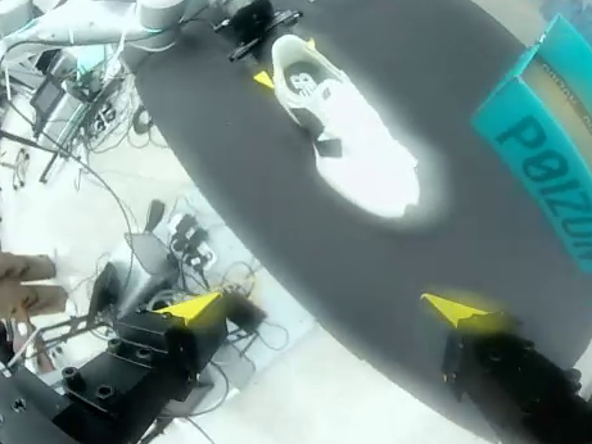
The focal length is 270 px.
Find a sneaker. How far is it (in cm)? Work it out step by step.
Pixel: (366, 166)
Endpoints: (315, 148), (368, 104)
Size in the image = √((368 − 315)² + (148 − 104)²) = 69 px
True size ≈ 9.2 cm
Depth = focal length × true size / size in the image = 270 × 9.2 / 69 = 36.0 cm
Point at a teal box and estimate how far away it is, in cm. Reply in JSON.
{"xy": [537, 119], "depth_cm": 26.7}
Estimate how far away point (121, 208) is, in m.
1.23
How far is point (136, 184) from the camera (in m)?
1.24
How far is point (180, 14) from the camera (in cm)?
36.6
